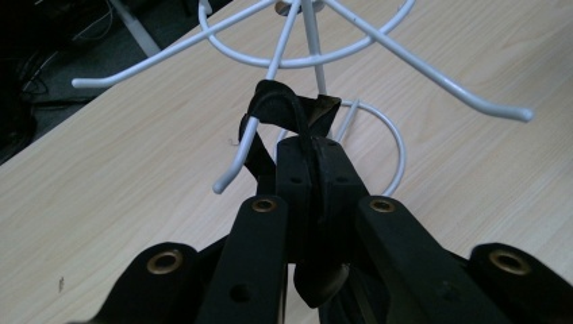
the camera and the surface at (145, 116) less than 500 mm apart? Yes
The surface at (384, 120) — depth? I'd estimate 322 mm.
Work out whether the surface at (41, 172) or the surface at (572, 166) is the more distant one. the surface at (41, 172)
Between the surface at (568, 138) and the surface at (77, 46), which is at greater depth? The surface at (77, 46) is more distant.
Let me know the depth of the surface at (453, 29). Somewhere near 361 mm.
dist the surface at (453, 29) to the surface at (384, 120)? My estimate is 160 mm.
